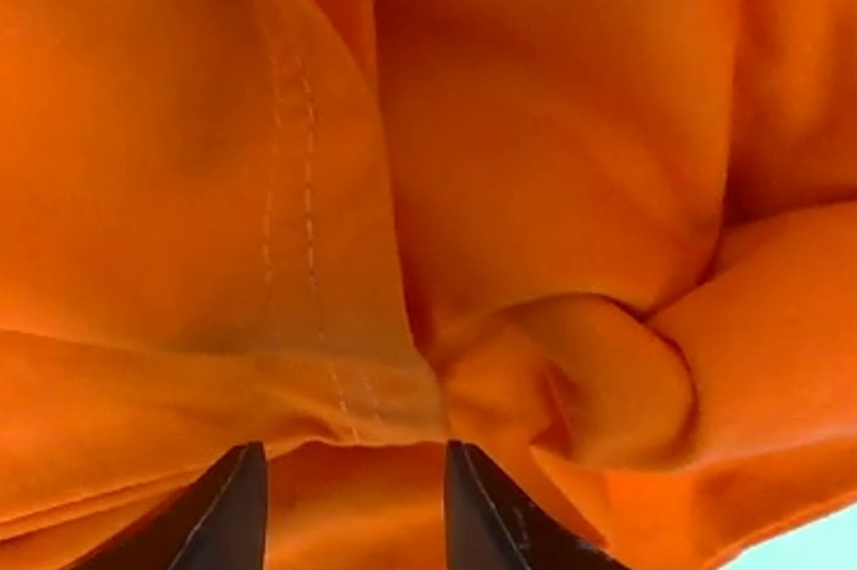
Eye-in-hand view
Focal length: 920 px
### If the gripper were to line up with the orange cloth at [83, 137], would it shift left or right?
Left.

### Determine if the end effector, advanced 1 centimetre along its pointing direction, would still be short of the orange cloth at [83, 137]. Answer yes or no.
Yes.

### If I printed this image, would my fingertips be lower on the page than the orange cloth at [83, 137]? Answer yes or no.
Yes.

